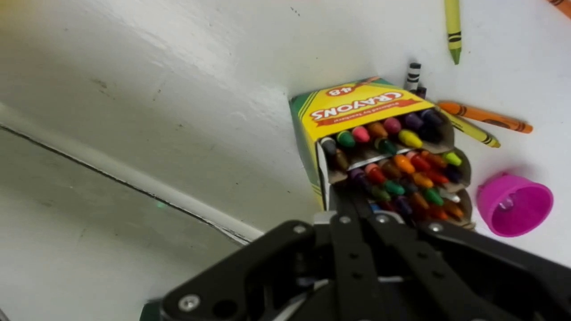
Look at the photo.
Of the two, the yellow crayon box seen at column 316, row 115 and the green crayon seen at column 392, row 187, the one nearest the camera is the green crayon.
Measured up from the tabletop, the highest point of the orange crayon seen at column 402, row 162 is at 11.9cm.
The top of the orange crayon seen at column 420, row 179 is 12.3cm above the tabletop.
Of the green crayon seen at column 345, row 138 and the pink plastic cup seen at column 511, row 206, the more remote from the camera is the pink plastic cup.
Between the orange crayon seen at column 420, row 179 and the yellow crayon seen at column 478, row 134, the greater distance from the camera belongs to the yellow crayon.
